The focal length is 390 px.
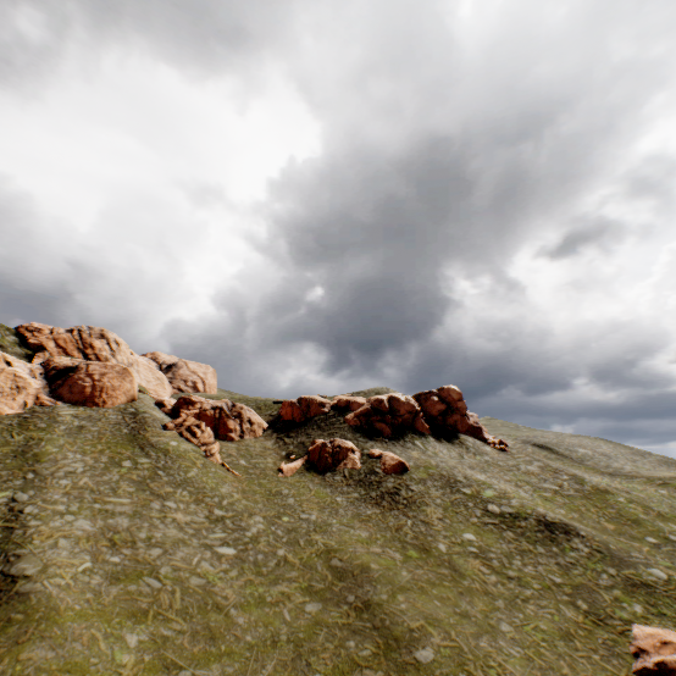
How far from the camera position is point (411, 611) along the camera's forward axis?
23.9m

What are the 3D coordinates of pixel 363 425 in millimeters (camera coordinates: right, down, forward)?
(3338, 12068, 51923)

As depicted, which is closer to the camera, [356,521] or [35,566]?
[35,566]

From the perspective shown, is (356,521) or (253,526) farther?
(356,521)

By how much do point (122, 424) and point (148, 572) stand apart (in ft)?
73.0

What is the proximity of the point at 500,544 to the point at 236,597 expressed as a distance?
2259 centimetres

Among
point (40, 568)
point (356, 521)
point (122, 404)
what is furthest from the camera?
point (122, 404)

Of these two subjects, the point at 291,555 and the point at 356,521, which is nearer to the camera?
the point at 291,555

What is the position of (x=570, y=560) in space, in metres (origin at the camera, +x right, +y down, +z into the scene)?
(19.32, 18.74, 31.85)

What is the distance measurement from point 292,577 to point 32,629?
1465 centimetres

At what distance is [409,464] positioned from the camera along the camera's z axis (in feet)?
146

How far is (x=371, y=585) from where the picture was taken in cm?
2629

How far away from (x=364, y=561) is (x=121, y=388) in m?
36.8

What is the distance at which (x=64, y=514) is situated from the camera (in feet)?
87.5

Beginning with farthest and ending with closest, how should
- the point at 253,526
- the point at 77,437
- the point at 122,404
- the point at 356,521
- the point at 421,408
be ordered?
1. the point at 421,408
2. the point at 122,404
3. the point at 77,437
4. the point at 356,521
5. the point at 253,526

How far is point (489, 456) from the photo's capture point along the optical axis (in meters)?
53.4

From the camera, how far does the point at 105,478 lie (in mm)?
32239

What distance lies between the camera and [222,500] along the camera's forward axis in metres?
34.4

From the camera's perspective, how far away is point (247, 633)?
2140 centimetres

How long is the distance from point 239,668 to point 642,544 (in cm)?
3679

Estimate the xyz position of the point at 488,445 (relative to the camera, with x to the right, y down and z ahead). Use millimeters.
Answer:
(22124, 16270, 56923)

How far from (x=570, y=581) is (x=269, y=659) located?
23764 mm

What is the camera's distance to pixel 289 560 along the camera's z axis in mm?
28445
